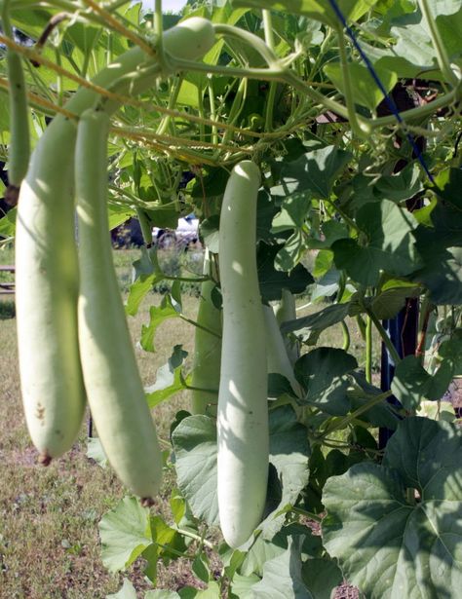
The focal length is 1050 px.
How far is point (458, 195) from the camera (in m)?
1.74
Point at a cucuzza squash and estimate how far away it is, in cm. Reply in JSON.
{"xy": [58, 255], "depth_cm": 116.5}
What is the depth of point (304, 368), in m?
1.89
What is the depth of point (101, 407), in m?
1.14
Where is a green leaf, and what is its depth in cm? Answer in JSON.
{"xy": [205, 464], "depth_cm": 189.5}
